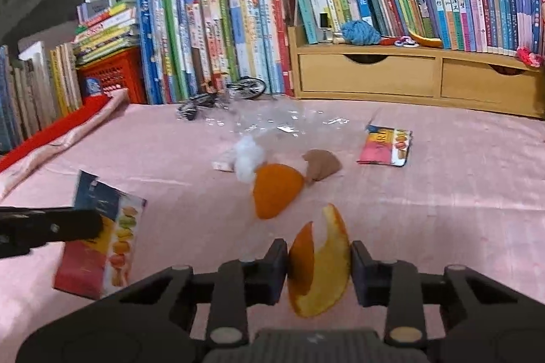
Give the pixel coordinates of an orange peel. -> (275, 188)
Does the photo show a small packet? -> Yep
